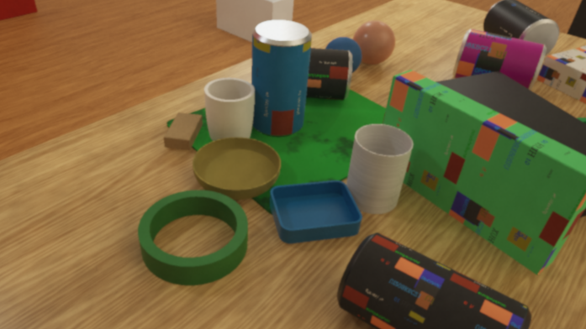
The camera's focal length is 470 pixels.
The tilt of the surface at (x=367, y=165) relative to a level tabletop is 90 deg.
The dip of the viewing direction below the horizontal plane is 37 deg.
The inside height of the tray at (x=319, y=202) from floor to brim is 1.5 centimeters.
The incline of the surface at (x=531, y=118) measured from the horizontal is 0 deg.
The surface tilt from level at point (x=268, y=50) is 90 deg.
